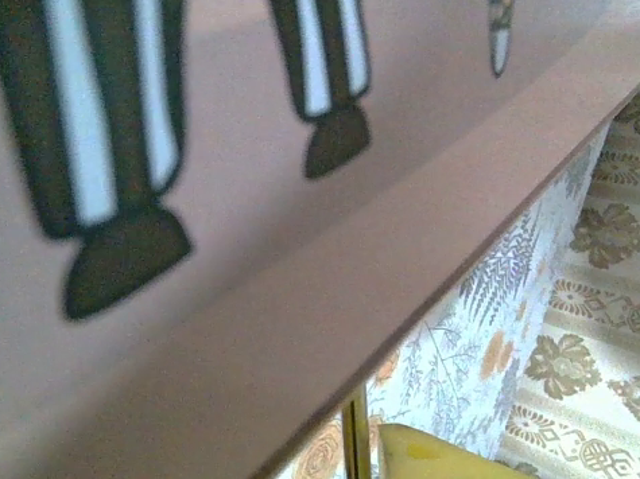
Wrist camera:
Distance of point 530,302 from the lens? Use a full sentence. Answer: Looking through the camera, point 530,302 is about 44.8 cm away.
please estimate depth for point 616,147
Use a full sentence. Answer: Along the camera's viewing axis, point 616,147 is 56.1 cm out.
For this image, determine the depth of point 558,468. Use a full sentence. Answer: Point 558,468 lies at roughly 52.5 cm from the camera.
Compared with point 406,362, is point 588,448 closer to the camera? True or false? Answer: False.
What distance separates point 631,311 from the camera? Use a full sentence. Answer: Relative to the camera, point 631,311 sits at a depth of 52.2 cm.
